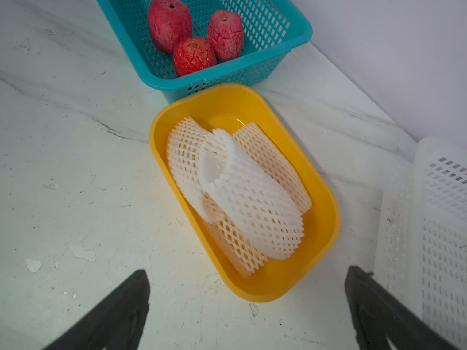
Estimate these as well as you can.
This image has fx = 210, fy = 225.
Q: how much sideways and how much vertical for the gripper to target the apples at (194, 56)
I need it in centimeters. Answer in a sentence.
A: Lining up the fingers on the apples at (194, 56) means moving them 7.7 centimeters to the left and 8.1 centimeters up.
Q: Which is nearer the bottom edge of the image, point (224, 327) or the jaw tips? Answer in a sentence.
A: Point (224, 327) is nearer the bottom of the image than the jaw tips.
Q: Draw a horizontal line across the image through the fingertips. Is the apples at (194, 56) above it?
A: Yes.
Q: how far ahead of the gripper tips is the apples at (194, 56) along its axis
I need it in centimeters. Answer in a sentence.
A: Counting only the direction the gripper points, the apples at (194, 56) are ahead of the jaw tips by 27.5 centimeters.
